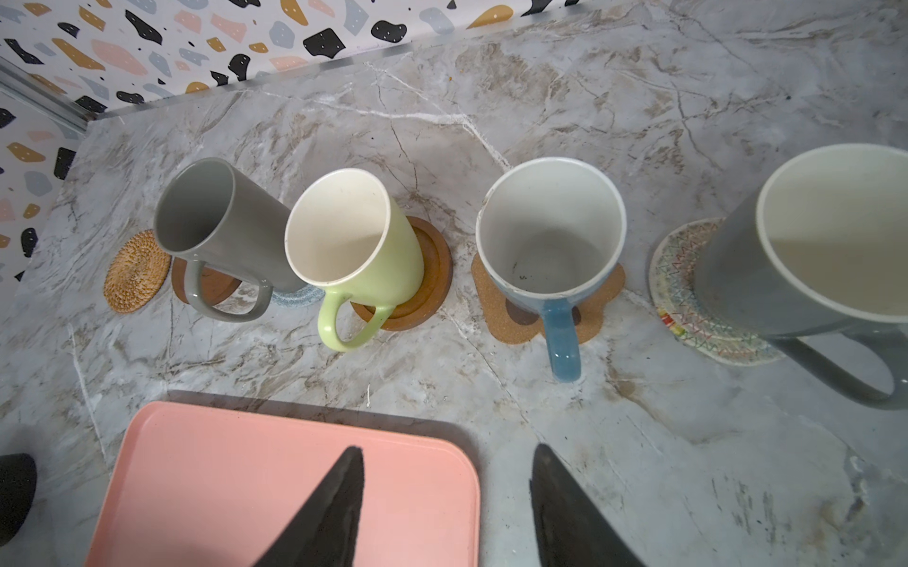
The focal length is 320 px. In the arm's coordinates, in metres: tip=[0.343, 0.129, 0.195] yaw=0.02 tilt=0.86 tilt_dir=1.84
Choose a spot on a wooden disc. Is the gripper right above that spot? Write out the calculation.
Wooden disc: at (414, 312)
Going straight down, the gripper lands at: (505, 427)
Offset right in the picture ≈ -0.074 m
Offset up in the picture ≈ 0.092 m
Picture right, in the arm's axes = (cos(yaw), sin(yaw)) = (cos(0.02), sin(0.02)) = (1.000, 0.020)
Picture up, in the arm's axes = (-sin(yaw), cos(yaw)) = (-0.020, 1.000)
Move = offset right × picture right + offset up × picture up = -0.074 × (1.000, 0.020) + 0.092 × (-0.020, 1.000) = (-0.076, 0.091) m
Goal = tip + move = (0.343, 0.129) + (-0.076, 0.091) = (0.267, 0.220) m
Distance to move = √((-0.076)² + 0.091²) = 0.119 m
Lined up (within 0.02 m)? 0.119 ≥ 0.02, so no
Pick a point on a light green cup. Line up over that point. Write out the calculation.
Light green cup: at (351, 244)
Going straight down, the gripper lands at: (505, 427)
Offset right in the picture ≈ -0.114 m
Offset up in the picture ≈ 0.138 m
Picture right, in the arm's axes = (cos(yaw), sin(yaw)) = (cos(0.02), sin(0.02)) = (1.000, 0.020)
Picture up, in the arm's axes = (-sin(yaw), cos(yaw)) = (-0.020, 1.000)
Move = offset right × picture right + offset up × picture up = -0.114 × (1.000, 0.020) + 0.138 × (-0.020, 1.000) = (-0.117, 0.136) m
Goal = tip + move = (0.343, 0.129) + (-0.117, 0.136) = (0.226, 0.265) m
Distance to move = √((-0.117)² + 0.136²) = 0.179 m
Lined up to begin with (within 0.02 m)? 0.179 ≥ 0.02, so no
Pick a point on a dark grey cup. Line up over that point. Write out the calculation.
Dark grey cup: at (219, 195)
Going straight down, the gripper lands at: (505, 427)
Offset right in the picture ≈ -0.226 m
Offset up in the picture ≈ 0.181 m
Picture right, in the arm's axes = (cos(yaw), sin(yaw)) = (cos(0.02), sin(0.02)) = (1.000, 0.020)
Picture up, in the arm's axes = (-sin(yaw), cos(yaw)) = (-0.020, 1.000)
Move = offset right × picture right + offset up × picture up = -0.226 × (1.000, 0.020) + 0.181 × (-0.020, 1.000) = (-0.230, 0.176) m
Goal = tip + move = (0.343, 0.129) + (-0.230, 0.176) = (0.113, 0.305) m
Distance to move = √((-0.230)² + 0.176²) = 0.290 m
Lined up to begin with (within 0.02 m)? 0.290 ≥ 0.02, so no
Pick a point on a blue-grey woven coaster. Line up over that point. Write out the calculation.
Blue-grey woven coaster: at (307, 300)
Going straight down, the gripper lands at: (505, 427)
Offset right in the picture ≈ -0.195 m
Offset up in the picture ≈ 0.114 m
Picture right, in the arm's axes = (cos(yaw), sin(yaw)) = (cos(0.02), sin(0.02)) = (1.000, 0.020)
Picture up, in the arm's axes = (-sin(yaw), cos(yaw)) = (-0.020, 1.000)
Move = offset right × picture right + offset up × picture up = -0.195 × (1.000, 0.020) + 0.114 × (-0.020, 1.000) = (-0.197, 0.110) m
Goal = tip + move = (0.343, 0.129) + (-0.197, 0.110) = (0.146, 0.239) m
Distance to move = √((-0.197)² + 0.110²) = 0.226 m
Lined up to begin with (within 0.02 m)? 0.226 ≥ 0.02, so no
